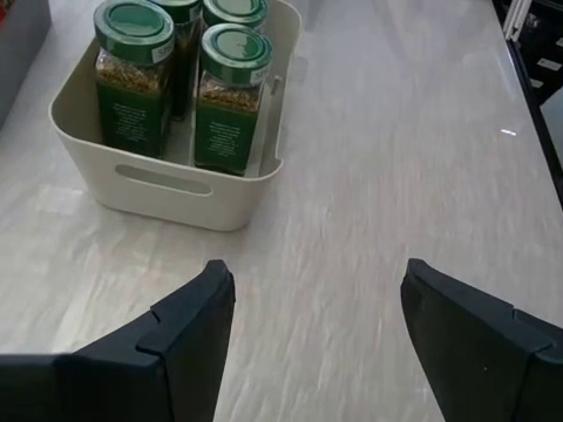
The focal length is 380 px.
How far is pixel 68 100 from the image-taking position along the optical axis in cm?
23.1

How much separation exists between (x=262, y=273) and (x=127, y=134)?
0.142m

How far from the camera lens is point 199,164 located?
0.309 metres

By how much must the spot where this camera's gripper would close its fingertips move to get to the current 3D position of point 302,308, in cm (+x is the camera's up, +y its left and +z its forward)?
(-5.3, -0.5, 17.6)

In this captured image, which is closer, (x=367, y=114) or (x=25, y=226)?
(x=25, y=226)

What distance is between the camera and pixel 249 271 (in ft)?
0.954

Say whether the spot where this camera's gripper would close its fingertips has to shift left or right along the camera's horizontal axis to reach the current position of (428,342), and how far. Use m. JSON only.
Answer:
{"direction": "right", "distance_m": 0.024}

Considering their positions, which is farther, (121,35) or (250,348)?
(250,348)

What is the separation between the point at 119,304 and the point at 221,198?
99 mm

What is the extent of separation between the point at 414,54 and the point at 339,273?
360mm

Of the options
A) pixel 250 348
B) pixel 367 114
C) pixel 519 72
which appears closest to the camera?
pixel 250 348

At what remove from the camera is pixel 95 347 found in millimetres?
60

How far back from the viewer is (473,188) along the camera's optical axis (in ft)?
1.325

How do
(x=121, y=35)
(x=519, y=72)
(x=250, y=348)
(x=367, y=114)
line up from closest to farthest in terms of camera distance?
1. (x=121, y=35)
2. (x=250, y=348)
3. (x=367, y=114)
4. (x=519, y=72)

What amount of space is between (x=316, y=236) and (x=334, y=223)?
0.078 feet

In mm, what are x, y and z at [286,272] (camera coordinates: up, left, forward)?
(-48, -4, 298)

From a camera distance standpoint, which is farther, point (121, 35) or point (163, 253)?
point (163, 253)

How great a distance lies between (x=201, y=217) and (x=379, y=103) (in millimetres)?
267

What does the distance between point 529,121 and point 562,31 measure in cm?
36.4

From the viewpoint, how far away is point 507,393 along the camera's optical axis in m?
0.062

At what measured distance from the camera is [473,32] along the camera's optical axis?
59.6cm

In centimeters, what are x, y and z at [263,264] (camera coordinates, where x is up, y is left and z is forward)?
(-4.2, 1.4, 29.7)

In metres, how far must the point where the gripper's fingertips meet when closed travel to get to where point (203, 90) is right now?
0.184

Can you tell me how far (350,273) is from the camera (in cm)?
31.2

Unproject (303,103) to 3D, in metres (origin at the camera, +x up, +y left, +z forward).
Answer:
(0.114, -0.023, 0.408)

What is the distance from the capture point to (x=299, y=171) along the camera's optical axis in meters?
0.356

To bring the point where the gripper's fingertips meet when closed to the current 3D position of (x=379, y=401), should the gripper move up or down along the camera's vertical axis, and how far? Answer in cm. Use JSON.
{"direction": "down", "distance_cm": 11.3}
